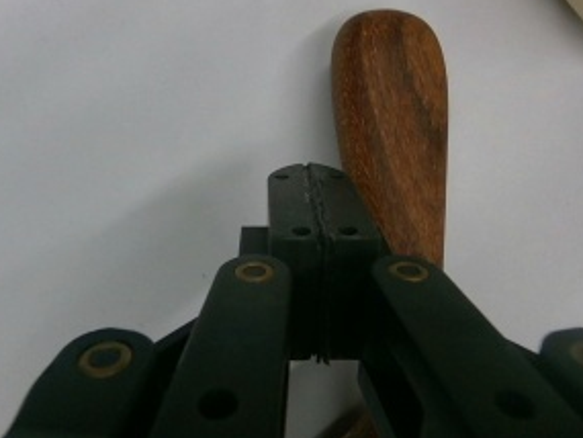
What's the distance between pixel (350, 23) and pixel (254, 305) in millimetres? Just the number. 85
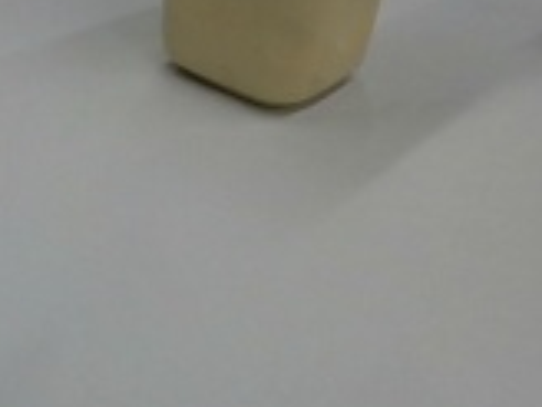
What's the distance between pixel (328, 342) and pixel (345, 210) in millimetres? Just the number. 70
